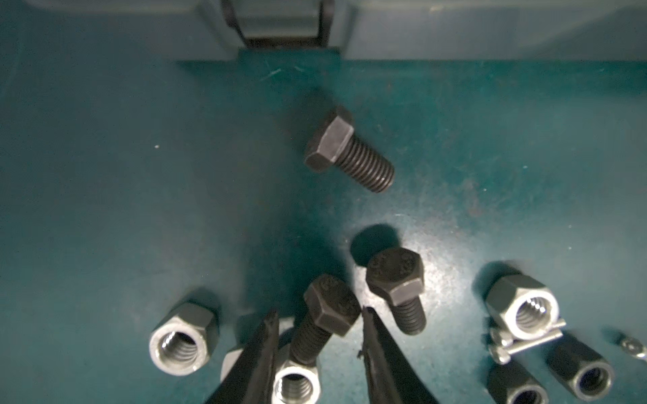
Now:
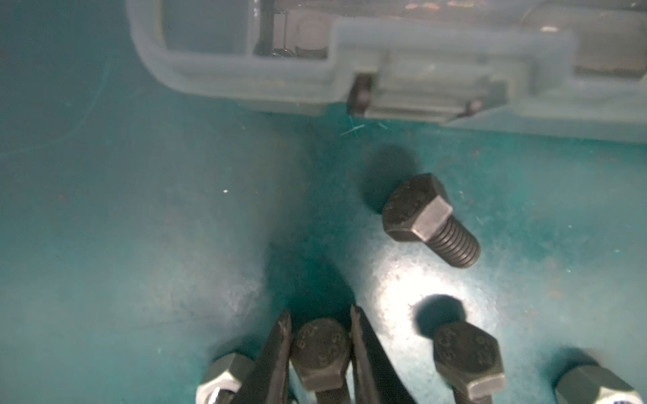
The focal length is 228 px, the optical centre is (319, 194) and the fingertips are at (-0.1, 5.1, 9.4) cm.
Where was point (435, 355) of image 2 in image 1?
[367, 277]
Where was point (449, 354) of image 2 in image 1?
[377, 272]
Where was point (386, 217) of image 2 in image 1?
[306, 150]
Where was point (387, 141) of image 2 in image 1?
[305, 83]
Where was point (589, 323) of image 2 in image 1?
[509, 237]
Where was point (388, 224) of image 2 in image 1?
[306, 155]
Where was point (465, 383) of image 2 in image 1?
[389, 292]
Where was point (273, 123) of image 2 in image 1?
[195, 77]
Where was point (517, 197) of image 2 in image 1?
[431, 125]
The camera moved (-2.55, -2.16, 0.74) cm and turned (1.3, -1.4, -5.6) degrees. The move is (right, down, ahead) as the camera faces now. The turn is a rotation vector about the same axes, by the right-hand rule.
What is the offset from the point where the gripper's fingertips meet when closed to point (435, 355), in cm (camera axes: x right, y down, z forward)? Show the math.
In image 1: (367, 277)
Lens distortion: small
Without the rotation = (367, 277) rotated by (-1.3, 1.4, 5.6) degrees = (365, 288)
Parallax in x = 365 - 435 = -70 px
Pixels from centre = 365 - 319 = 46 px
Depth = (focal length * move right - pixels from centre * move ahead) / parallax = (228 * (-2.55) - 46 * 0.74) / (-70) = (-581.4 - 34.04) / (-70) = -615.44 / (-70) = 8.8 cm
Right of the camera ≈ 4.5 cm
Down from the camera ≈ 5.8 cm
From the fingertips = (right, down, depth) - fingertips = (4.5, 5.8, 8.8) - (-0.1, 5.1, 9.4) = (4.6, 0.7, -0.6) cm
Between the fingers? maybe
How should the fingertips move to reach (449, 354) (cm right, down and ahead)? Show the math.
In image 1: (377, 272)
Lens distortion: small
Without the rotation = (377, 272) rotated by (-1.3, 1.4, 5.6) degrees = (375, 284)
Parallax in x = 375 - 449 = -74 px
Pixels from centre = 375 - 319 = 56 px
Depth = (focal length * move right - pixels from centre * move ahead) / parallax = (228 * (-2.55) - 56 * 0.74) / (-74) = (-581.4 - 41.44) / (-74) = -622.84 / (-74) = 8.4 cm
Right of the camera ≈ 4.8 cm
Down from the camera ≈ 5.5 cm
From the fingertips = (right, down, depth) - fingertips = (4.8, 5.5, 8.4) - (-0.1, 5.1, 9.4) = (4.9, 0.4, -1.0) cm
Between the fingers? maybe
